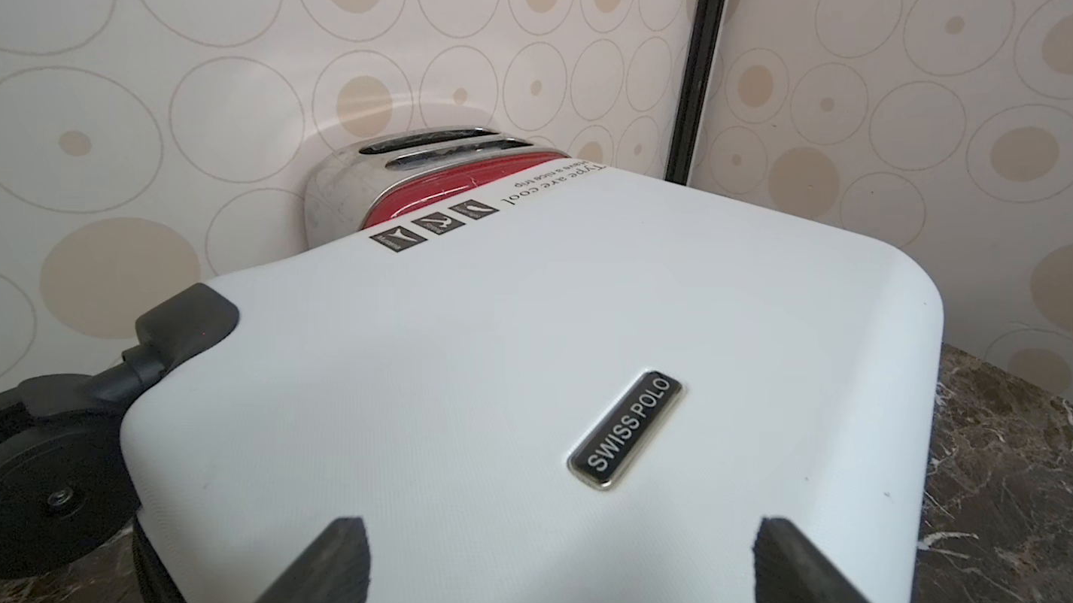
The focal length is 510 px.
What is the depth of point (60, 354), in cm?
42.0
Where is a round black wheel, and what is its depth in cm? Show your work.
Pixel: (42, 499)
Edges: (19, 432), (54, 568)
Size in the image = √((54 − 19)² + (568 − 432)²) = 140 px
Physical size ≈ 5.0 cm
Depth = focal length × physical size / size in the image = 510 × 5.0 / 140 = 18.2 cm
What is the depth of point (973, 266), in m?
0.635
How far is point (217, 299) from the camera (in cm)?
22.0
